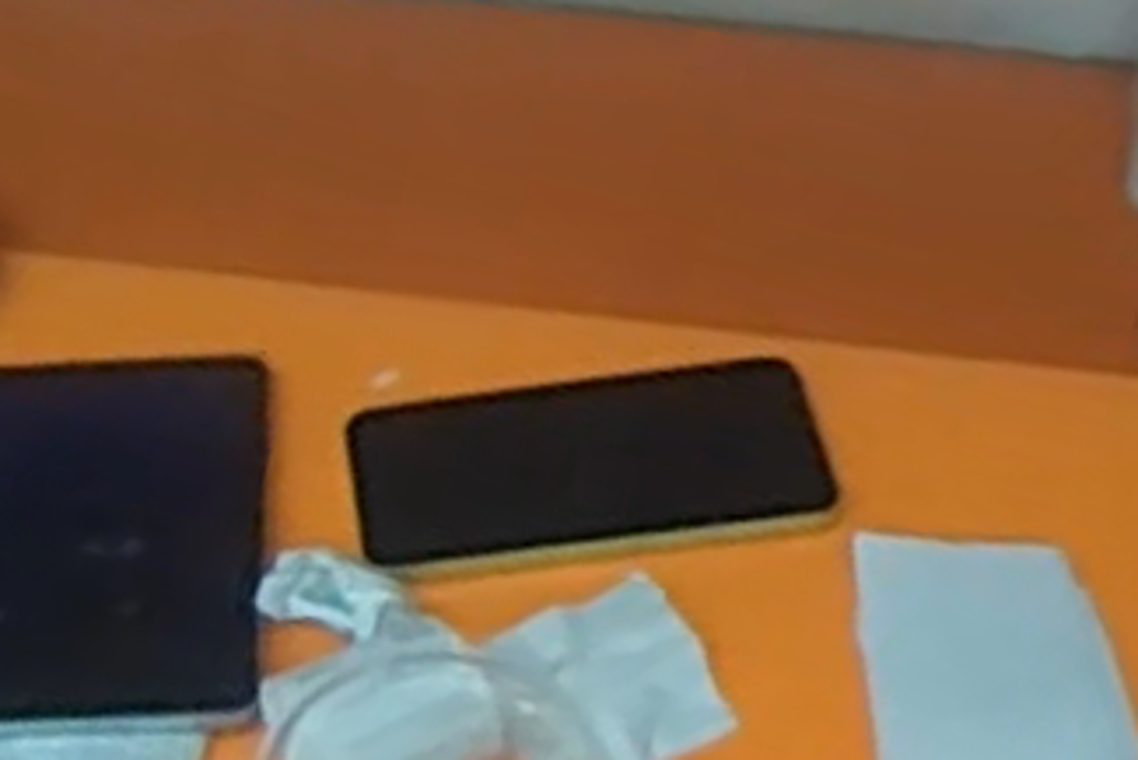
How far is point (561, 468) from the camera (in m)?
0.77
